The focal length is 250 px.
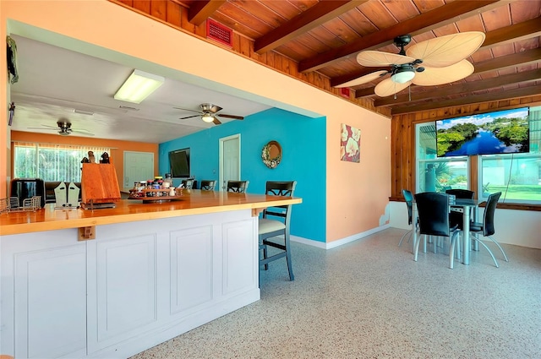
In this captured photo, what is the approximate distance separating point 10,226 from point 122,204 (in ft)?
2.22

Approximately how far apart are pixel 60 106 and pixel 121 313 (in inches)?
172

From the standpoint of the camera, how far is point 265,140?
15.4 feet

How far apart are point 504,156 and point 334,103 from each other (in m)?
3.06

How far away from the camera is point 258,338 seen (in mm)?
1652

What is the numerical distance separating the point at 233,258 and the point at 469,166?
15.4 ft

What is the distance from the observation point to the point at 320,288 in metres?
2.40

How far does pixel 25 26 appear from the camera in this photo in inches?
60.3

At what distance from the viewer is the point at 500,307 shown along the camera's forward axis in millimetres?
2031

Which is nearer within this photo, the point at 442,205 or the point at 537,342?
the point at 537,342

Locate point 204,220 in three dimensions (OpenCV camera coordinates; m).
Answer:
(-0.49, 0.30, 1.81)

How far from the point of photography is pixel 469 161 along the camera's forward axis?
448cm

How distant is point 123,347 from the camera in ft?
4.76

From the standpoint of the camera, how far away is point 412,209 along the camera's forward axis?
11.9ft

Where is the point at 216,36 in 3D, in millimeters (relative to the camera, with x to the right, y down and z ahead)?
(-522, -1388, 2396)

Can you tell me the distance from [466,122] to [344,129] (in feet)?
7.76

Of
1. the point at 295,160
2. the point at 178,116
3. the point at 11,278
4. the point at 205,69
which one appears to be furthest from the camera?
the point at 178,116

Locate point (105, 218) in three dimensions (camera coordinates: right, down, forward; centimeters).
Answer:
(-76, 18, 114)

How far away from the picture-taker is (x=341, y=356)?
1481 millimetres

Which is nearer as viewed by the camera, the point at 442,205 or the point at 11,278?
the point at 11,278

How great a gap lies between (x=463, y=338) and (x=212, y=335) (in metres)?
1.68

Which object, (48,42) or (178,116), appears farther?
(178,116)

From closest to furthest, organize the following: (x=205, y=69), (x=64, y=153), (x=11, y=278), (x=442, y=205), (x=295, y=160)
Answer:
(x=11, y=278) < (x=205, y=69) < (x=442, y=205) < (x=295, y=160) < (x=64, y=153)
